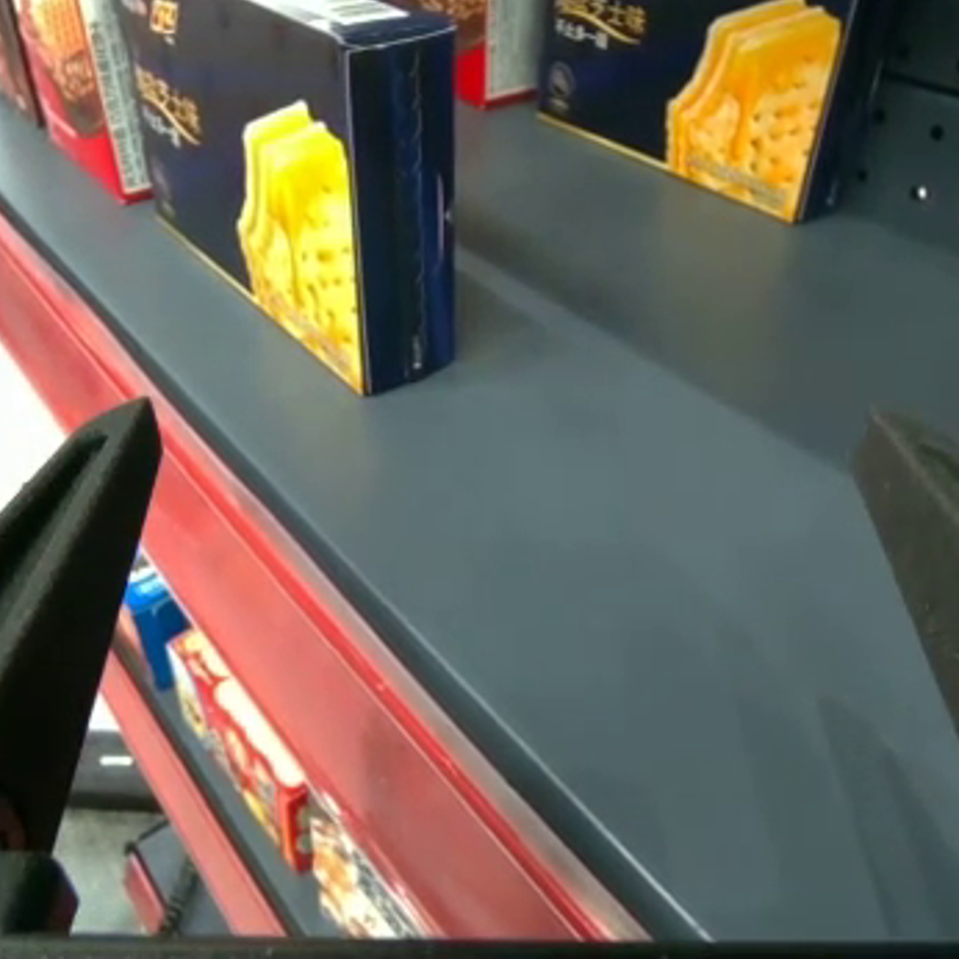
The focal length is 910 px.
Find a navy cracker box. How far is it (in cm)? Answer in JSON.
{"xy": [713, 56], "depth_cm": 39.4}
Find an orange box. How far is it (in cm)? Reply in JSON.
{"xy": [250, 760], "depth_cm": 50.7}
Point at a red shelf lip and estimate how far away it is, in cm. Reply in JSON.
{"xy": [497, 885], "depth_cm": 18.7}
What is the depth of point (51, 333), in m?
0.34
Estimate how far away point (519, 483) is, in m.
0.27
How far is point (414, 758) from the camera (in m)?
0.20
